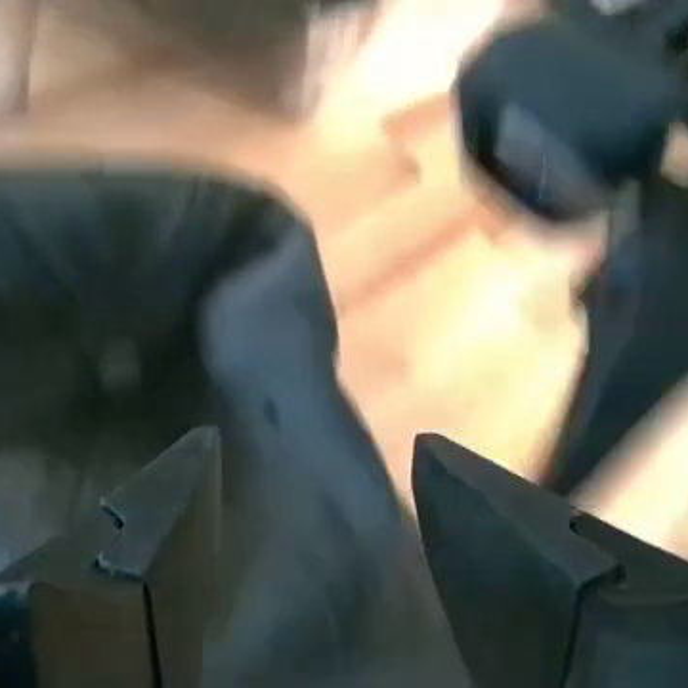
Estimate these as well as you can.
gripper pushed 0.05 m where it points... still short of the cap seen at (37, 364)? Answer yes or no. -> Yes.
Please say whether the cap seen at (37, 364) lies to the right of the robot's hand. Answer yes or no. -> No.
